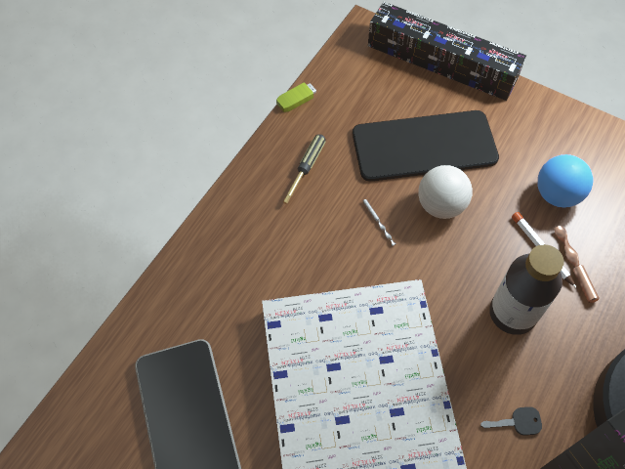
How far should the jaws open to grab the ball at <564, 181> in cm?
5.5
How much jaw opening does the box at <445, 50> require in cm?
5.5
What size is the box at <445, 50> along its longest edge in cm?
18.7
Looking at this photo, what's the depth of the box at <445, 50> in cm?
85.3
